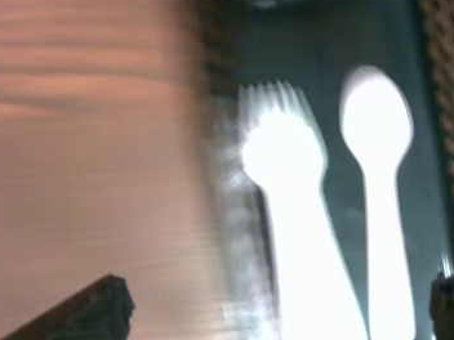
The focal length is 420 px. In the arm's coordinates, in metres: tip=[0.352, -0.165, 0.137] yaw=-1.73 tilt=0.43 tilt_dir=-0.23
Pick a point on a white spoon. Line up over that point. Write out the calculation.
White spoon: at (378, 202)
Spot straight below the gripper: (265, 202)
Gap right in the picture ~ 0.066 m
Gap up in the picture ~ 0.000 m
Picture right, in the arm's axes = (cos(yaw), sin(yaw)) = (cos(-1.73), sin(-1.73)) = (-0.159, -0.987)
Picture up, in the arm's axes = (-sin(yaw), cos(yaw)) = (0.987, -0.159)
Move = gap right * picture right + gap up * picture up = 0.066 * (-0.159, -0.987) + 0.000 * (0.987, -0.159) = (-0.010, -0.065) m
New position = tip + move = (0.352, -0.165) + (-0.010, -0.065) = (0.342, -0.230) m
Length of the move = sqrt((-0.010)**2 + (-0.065)**2) = 0.066 m
Lined up to begin with (within 0.02 m)? 0.066 >= 0.02, so no
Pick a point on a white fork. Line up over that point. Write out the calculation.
White fork: at (298, 235)
Spot straight below the gripper: (265, 202)
Gap right in the picture ~ 0.020 m
Gap up in the picture ~ -0.019 m
Picture right, in the arm's axes = (cos(yaw), sin(yaw)) = (cos(-1.73), sin(-1.73)) = (-0.159, -0.987)
Picture up, in the arm's axes = (-sin(yaw), cos(yaw)) = (0.987, -0.159)
Move = gap right * picture right + gap up * picture up = 0.020 * (-0.159, -0.987) + (-0.019) * (0.987, -0.159) = (-0.022, -0.017) m
New position = tip + move = (0.352, -0.165) + (-0.022, -0.017) = (0.330, -0.182) m
Length of the move = sqrt((-0.022)**2 + (-0.017)**2) = 0.028 m
Lined up to begin with (within 0.02 m)? 0.028 >= 0.02, so no
